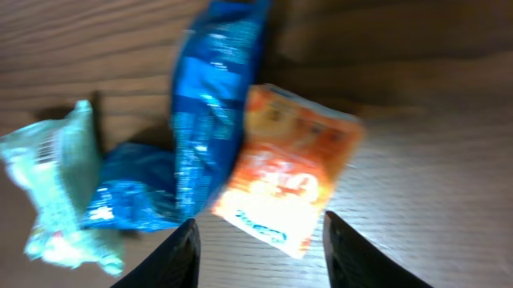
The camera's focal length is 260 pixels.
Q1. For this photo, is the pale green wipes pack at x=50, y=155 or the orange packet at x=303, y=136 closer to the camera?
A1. the orange packet

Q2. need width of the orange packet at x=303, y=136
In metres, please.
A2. 0.042 m

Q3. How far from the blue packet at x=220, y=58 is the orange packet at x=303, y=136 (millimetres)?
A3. 48 mm

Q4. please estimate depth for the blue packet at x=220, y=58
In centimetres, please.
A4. 11.1 cm

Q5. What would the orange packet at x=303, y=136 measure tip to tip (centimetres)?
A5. 6.8 cm

